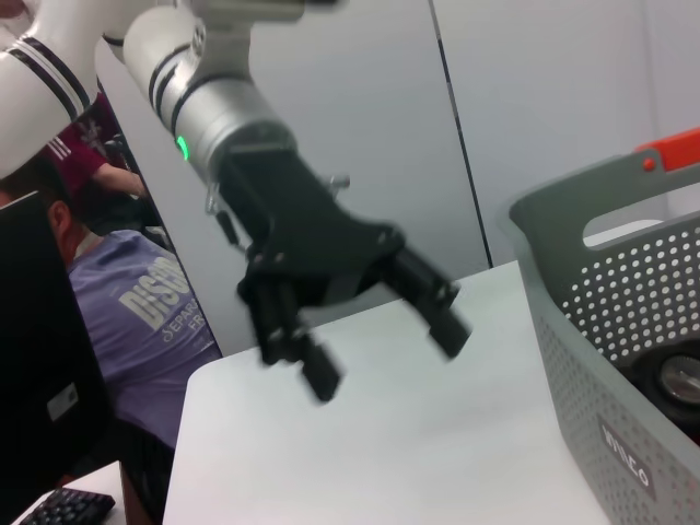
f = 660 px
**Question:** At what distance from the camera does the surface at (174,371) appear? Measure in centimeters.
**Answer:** 124.9

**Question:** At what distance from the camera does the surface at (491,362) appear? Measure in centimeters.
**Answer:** 63.5

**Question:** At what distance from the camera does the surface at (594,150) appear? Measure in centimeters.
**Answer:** 82.1

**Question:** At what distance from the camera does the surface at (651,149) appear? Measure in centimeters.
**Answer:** 48.3

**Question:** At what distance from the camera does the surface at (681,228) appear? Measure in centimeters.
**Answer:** 51.0

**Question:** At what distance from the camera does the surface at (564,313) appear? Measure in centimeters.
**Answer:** 51.0

